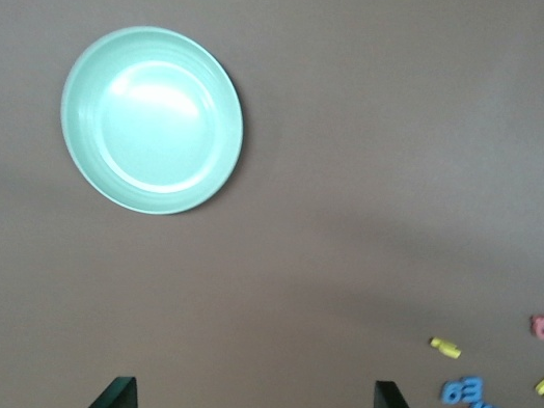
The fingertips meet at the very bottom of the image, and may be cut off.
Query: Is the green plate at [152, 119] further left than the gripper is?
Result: Yes
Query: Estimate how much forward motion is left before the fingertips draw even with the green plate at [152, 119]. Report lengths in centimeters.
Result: 31.8
